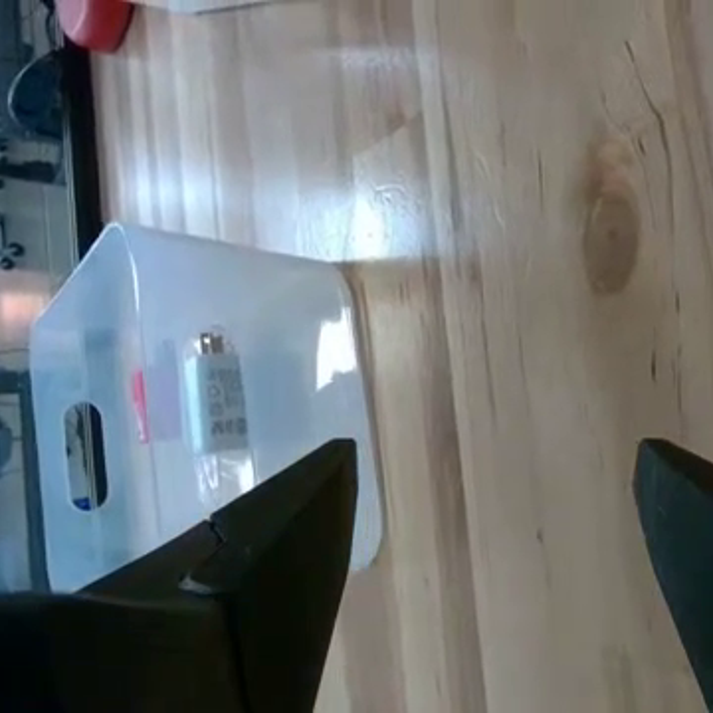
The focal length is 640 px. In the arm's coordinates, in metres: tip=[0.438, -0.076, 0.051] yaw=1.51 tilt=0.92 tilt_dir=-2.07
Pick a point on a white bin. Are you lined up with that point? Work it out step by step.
White bin: pixel (163, 288)
Spot straight below the gripper: (691, 443)
Error right in the picture ~ -0.133 m
Error up in the picture ~ 0.042 m
Picture right, in the arm's axes = (cos(yaw), sin(yaw)) = (cos(1.51), sin(1.51)) = (0.061, 0.998)
Picture up, in the arm's axes = (-sin(yaw), cos(yaw)) = (-0.998, 0.061)
Move = error right * picture right + error up * picture up = -0.133 * (0.061, 0.998) + 0.042 * (-0.998, 0.061) = (-0.050, -0.130) m
Target = tip + move = (0.438, -0.076) + (-0.050, -0.130) = (0.388, -0.206) m
Length of the move = sqrt((-0.050)**2 + (-0.130)**2) = 0.139 m
Lined up (within 0.02 m)? 0.139 >= 0.02, so no
